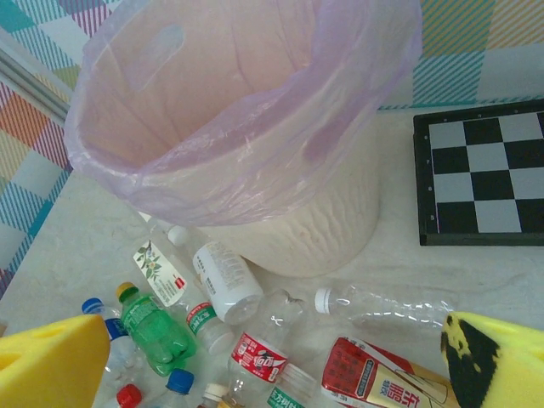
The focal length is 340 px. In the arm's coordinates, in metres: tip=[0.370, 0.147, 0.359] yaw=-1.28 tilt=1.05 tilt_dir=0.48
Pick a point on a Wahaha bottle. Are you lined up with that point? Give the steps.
Wahaha bottle: at (257, 360)
Spot straight below the gripper: (367, 387)
Gap right in the picture ≈ -0.115 m
Gap up in the picture ≈ 0.030 m
Picture right, in the arm's axes = (cos(yaw), sin(yaw)) = (cos(-1.28), sin(-1.28)) = (0.287, -0.958)
Picture up, in the arm's axes = (-sin(yaw), cos(yaw)) = (0.958, 0.287)
Move = gap right × picture right + gap up × picture up = -0.115 × (0.287, -0.958) + 0.030 × (0.958, 0.287) = (-0.004, 0.119) m
Target = tip + move = (0.370, 0.147) + (-0.004, 0.119) = (0.366, 0.266) m
Distance to move = √((-0.004)² + 0.119²) = 0.119 m
Lined up (within 0.02 m)? 0.119 ≥ 0.02, so no
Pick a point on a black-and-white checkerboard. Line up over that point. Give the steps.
Black-and-white checkerboard: at (478, 156)
Spot straight below the gripper: (367, 387)
Gap right in the picture ≈ 0.173 m
Gap up in the picture ≈ 0.246 m
Picture right, in the arm's axes = (cos(yaw), sin(yaw)) = (cos(-1.28), sin(-1.28)) = (0.287, -0.958)
Picture up, in the arm's axes = (-sin(yaw), cos(yaw)) = (0.958, 0.287)
Move = gap right × picture right + gap up × picture up = 0.173 × (0.287, -0.958) + 0.246 × (0.958, 0.287) = (0.285, -0.095) m
Target = tip + move = (0.370, 0.147) + (0.285, -0.095) = (0.655, 0.052) m
Distance to move = √(0.285² + (-0.095)²) = 0.300 m
Lined up to begin with (within 0.02 m)? 0.300 ≥ 0.02, so no
